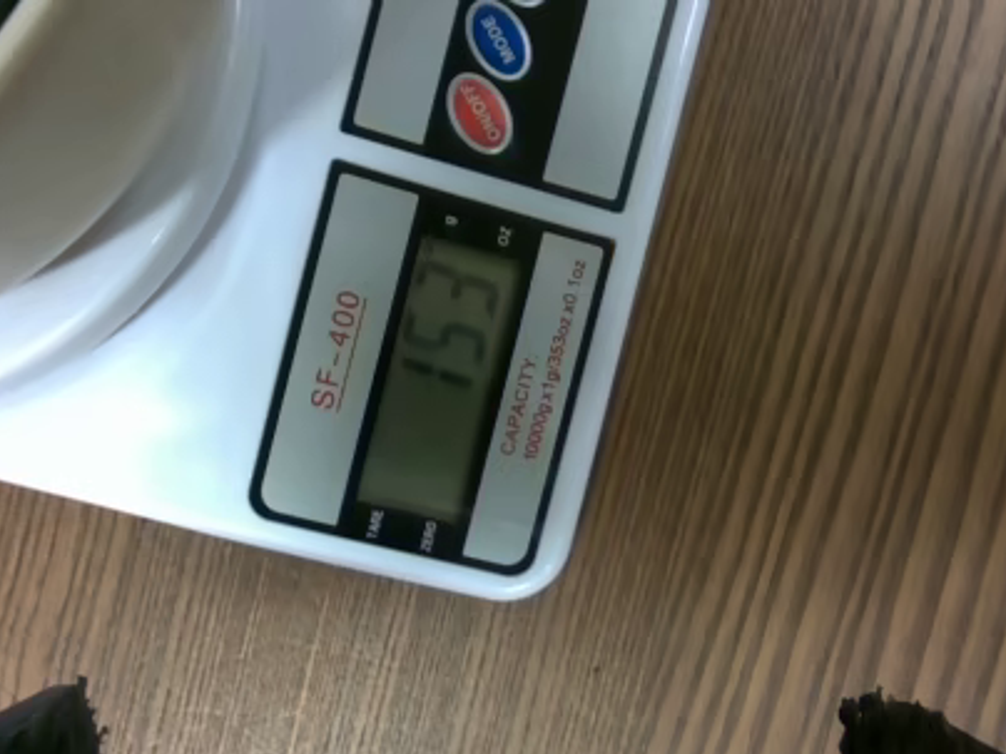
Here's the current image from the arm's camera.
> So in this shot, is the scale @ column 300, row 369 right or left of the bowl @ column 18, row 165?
Right.
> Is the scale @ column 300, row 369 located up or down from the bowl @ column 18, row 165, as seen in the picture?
Down.
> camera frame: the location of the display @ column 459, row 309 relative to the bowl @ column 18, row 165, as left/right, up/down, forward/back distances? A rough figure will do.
Right: 41 mm, then down: 2 mm, then forward: 73 mm.
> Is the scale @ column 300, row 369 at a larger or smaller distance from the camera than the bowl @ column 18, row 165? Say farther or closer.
Farther.
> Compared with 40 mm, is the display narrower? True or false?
True.
